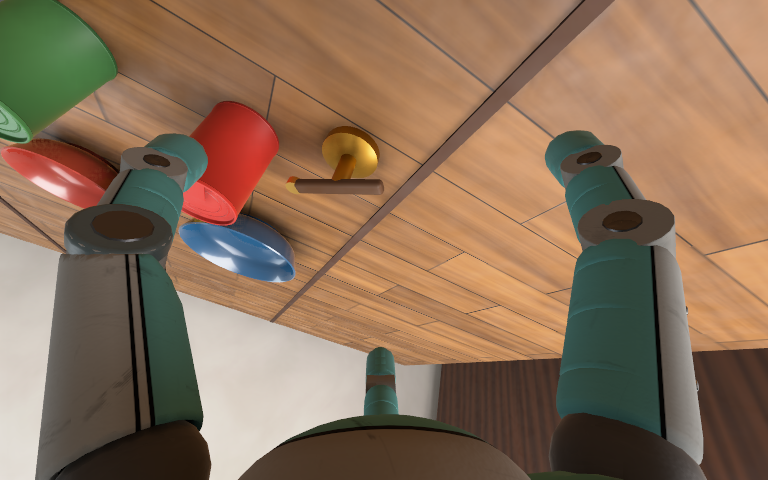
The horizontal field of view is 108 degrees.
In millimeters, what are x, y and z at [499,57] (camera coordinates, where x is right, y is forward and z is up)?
(76, 186, 121)

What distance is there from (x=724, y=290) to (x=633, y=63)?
0.35 metres

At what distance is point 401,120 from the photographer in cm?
24.1

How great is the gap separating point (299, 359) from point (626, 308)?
1.70 meters

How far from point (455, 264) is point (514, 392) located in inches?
45.70

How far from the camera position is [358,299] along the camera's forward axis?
0.65 metres

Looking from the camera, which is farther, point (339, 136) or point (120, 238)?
point (339, 136)

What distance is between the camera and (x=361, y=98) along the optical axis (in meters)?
0.23

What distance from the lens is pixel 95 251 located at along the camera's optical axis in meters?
0.07

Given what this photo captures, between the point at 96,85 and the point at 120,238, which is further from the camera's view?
the point at 96,85

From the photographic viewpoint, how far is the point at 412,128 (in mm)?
245

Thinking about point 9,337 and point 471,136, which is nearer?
point 471,136

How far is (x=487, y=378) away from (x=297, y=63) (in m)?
1.58

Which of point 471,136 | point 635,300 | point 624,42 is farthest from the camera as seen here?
point 471,136

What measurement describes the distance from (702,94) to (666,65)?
1.38 inches

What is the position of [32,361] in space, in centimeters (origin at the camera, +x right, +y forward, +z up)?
(-137.5, 110.1, -47.5)

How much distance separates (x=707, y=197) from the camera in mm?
240

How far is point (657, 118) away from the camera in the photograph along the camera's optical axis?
7.75 inches

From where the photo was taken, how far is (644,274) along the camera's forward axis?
0.07 meters

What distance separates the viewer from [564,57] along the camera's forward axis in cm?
17.9

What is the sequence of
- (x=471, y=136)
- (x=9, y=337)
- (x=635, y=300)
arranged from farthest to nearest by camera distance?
(x=9, y=337)
(x=471, y=136)
(x=635, y=300)

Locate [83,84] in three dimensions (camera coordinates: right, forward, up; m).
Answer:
(-0.248, 0.233, 0.129)

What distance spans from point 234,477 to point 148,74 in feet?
5.32
